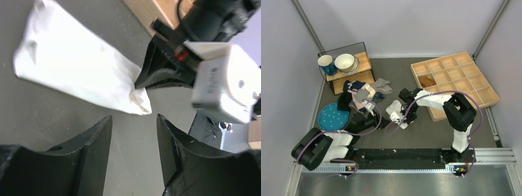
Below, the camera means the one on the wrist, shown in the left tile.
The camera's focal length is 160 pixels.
Which has the larger depth value, point (187, 28) or the white cloth seen at (73, 69)?
=> white cloth seen at (73, 69)
Is point (72, 71) nearer the camera than point (34, 63), or is it the reverse?
=> point (34, 63)
How far from point (34, 63) is the white cloth seen at (73, 69), in cm? Just the number.
=> 4.3
How far does the camera sit from point (20, 74), in cm? Just the number.
=> 16.0
Tell me the distance between the camera and point (148, 12). Use cm. Just the number.
=> 32.5
Point (53, 35) — depth, in cm? Just the number.
=> 19.8
I want to know how far point (9, 55) is from the camera. Use cm. Just the number.
=> 15.9
Not the pixel distance, the real one: how far is point (20, 74) from point (9, 55), in cm? Just the number.
=> 2.2
